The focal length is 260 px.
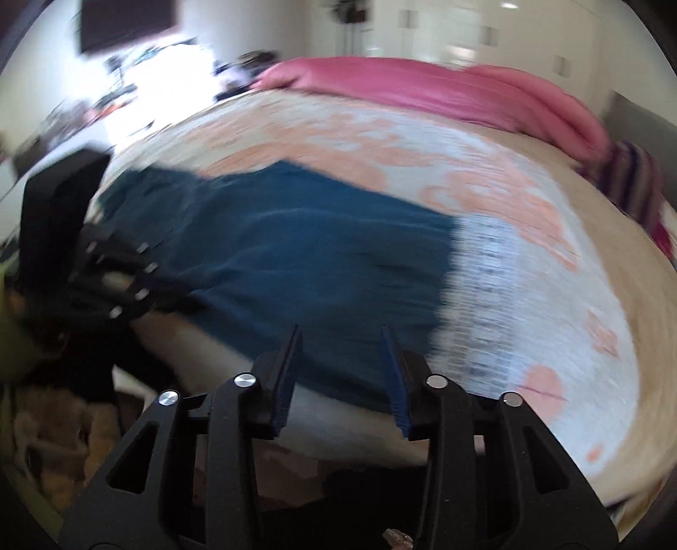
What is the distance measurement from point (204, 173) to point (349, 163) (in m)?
0.239

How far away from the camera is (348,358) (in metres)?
0.171

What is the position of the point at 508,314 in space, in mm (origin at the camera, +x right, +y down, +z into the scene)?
(147, 38, 188)

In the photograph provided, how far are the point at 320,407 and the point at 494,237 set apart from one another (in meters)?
0.225

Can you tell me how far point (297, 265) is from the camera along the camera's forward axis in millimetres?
220

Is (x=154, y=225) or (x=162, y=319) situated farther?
(x=154, y=225)

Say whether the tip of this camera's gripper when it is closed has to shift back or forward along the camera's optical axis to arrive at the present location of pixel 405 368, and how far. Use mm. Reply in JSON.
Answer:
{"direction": "back", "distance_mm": 43}

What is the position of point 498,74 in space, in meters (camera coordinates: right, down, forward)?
(0.737, -0.901, 0.769)

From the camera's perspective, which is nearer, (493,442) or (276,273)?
(493,442)

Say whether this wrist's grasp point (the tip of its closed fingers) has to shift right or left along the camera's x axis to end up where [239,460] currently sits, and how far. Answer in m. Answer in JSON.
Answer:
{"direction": "left", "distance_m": 0.024}

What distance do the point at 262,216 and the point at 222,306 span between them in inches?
4.44

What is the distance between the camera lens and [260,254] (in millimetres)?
229

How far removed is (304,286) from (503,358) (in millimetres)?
168

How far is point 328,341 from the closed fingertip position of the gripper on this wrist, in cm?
5.2

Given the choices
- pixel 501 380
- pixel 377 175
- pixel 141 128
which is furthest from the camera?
pixel 141 128

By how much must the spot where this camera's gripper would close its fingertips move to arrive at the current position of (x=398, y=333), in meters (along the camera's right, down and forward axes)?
(0.042, 0.008, 0.049)

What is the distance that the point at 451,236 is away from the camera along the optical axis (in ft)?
0.789

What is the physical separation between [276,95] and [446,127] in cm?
62.7

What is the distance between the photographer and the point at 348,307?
0.636ft

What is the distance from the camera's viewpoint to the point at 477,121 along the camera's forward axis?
2.400 feet

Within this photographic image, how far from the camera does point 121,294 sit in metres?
0.135

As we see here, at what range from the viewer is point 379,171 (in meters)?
0.371

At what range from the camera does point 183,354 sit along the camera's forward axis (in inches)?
7.39

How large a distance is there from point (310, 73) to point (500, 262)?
0.993 m

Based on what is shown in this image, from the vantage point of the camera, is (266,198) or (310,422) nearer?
(310,422)

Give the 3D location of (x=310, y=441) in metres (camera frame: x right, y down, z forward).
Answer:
(-0.019, 0.116, 0.148)

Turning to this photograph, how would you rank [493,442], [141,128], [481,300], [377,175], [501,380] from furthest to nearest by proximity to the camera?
[141,128] → [377,175] → [481,300] → [501,380] → [493,442]
